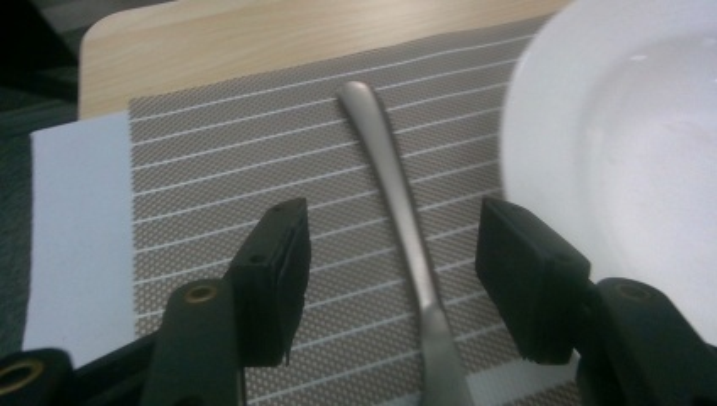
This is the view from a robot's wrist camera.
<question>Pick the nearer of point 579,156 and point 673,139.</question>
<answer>Point 579,156.</answer>
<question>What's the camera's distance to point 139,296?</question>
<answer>136 mm.</answer>
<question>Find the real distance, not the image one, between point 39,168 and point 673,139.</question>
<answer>275 mm.</answer>
